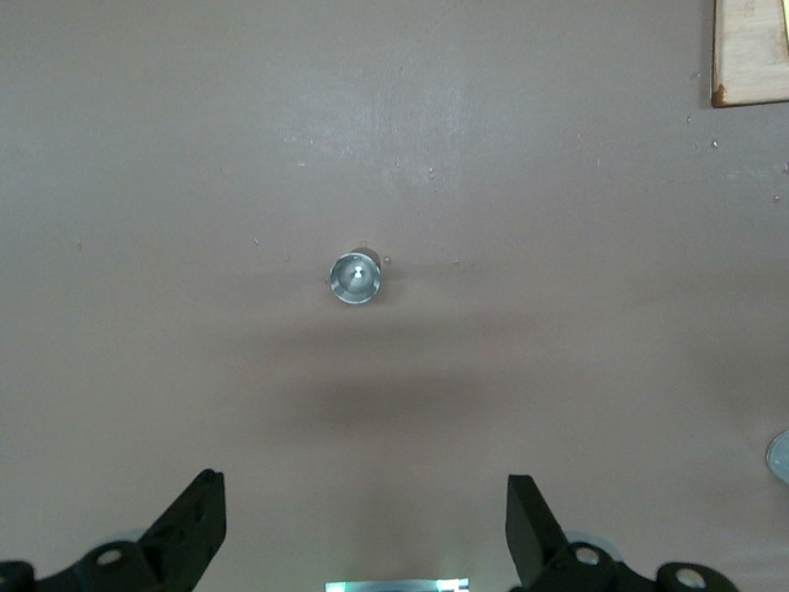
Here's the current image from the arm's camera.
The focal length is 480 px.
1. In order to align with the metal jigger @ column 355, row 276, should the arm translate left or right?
Left.
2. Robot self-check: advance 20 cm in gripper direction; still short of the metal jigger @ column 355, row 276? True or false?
True.
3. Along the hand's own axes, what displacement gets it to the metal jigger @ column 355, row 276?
Left: 3.1 cm, then up: 5.9 cm, then forward: 30.0 cm.
